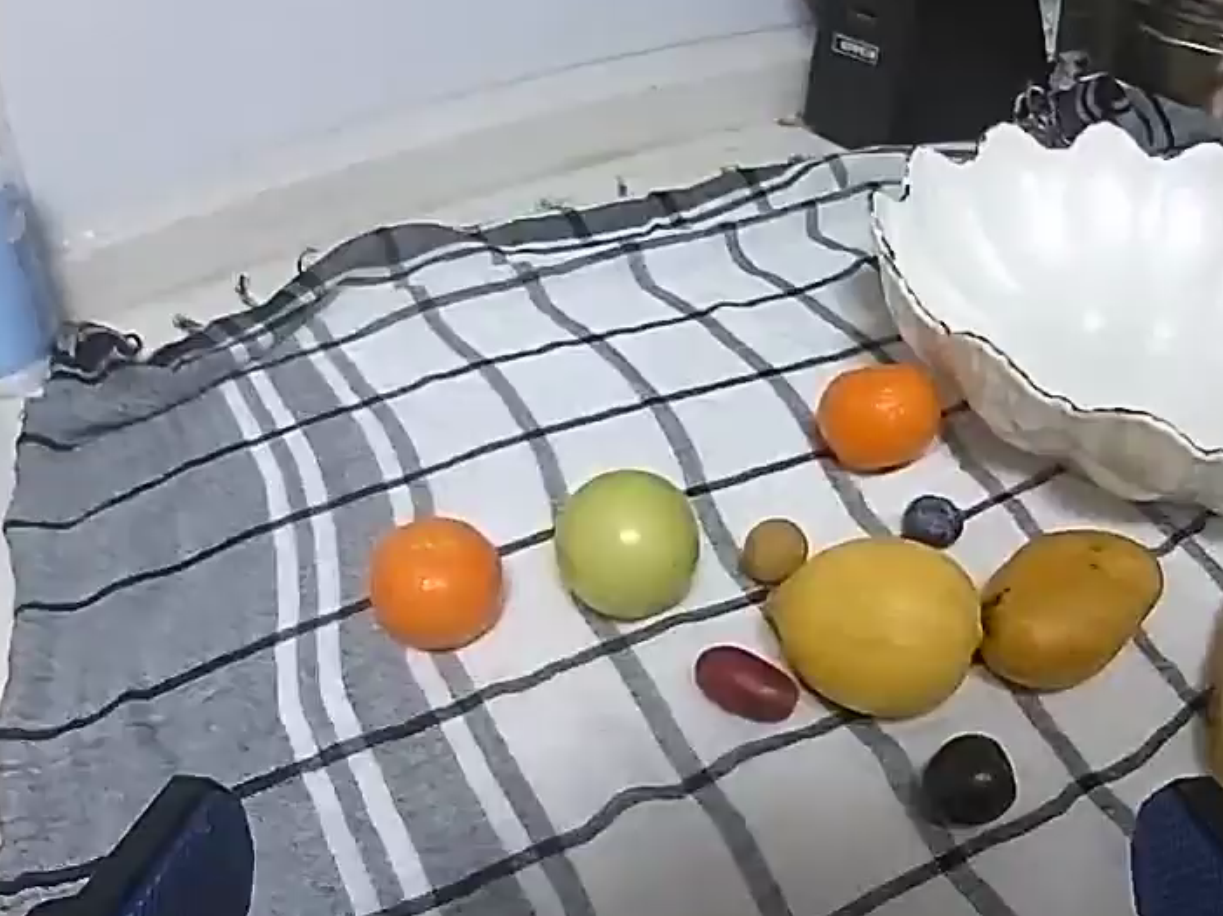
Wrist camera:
1. If a box is put right beside the green apple on its right-hand side in the picture, is it horizontally closer to the yellow lemon than the green apple is?
Yes
2. If things can only be pushed rightward in the camera's view, which of the dark plum or the red date should be pushed to widen the gap between them?
The dark plum
3. Working right-to-left across the frame, which of the green apple and the mango gets handled last, the mango or the green apple?
The green apple
4. Drawing a vertical divider line midway between the mango and the red date, which side of it is the mango on, right or left?
Right
5. Which of the dark plum or the yellow lemon leaves more empty space between itself and the top of the image?
The dark plum
6. Scanning sideways across the image, starting from which edge, right or left, would the dark plum turn up sooner?
Right
